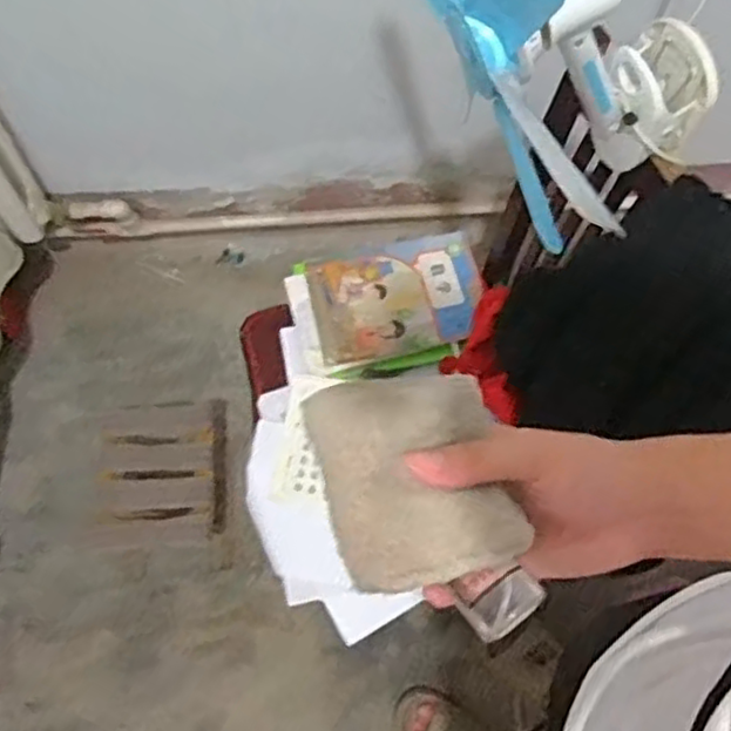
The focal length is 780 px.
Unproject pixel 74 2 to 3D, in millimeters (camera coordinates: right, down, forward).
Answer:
(-427, -532, 1145)

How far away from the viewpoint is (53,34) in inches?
46.38

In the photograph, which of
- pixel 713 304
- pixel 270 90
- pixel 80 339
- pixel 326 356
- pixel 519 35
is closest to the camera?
pixel 519 35

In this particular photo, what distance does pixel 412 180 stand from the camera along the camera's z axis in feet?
5.035

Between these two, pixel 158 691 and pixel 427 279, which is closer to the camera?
pixel 427 279

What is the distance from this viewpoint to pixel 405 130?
4.723ft

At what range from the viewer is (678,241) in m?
0.730

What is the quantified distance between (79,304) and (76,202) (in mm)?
250

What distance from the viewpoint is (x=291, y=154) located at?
4.780 ft

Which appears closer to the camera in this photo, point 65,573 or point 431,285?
point 431,285

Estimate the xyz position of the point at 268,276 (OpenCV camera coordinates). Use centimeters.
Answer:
(-20.7, -18.9, 165.5)

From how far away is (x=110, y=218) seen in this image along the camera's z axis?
1440 millimetres

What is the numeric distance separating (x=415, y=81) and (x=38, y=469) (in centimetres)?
101.3

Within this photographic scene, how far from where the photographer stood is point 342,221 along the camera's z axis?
161.4cm

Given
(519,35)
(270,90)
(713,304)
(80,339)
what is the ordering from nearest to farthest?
1. (519,35)
2. (713,304)
3. (270,90)
4. (80,339)

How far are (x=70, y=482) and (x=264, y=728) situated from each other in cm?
56.8

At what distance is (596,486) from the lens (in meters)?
0.382

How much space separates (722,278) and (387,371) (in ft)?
1.695

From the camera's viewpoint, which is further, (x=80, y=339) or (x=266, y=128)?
(x=80, y=339)

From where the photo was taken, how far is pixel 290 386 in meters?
1.135

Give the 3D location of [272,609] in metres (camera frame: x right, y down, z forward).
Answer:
(-0.167, 0.440, 1.411)

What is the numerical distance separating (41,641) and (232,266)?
31.53 inches

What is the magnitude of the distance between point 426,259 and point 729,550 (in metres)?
0.835
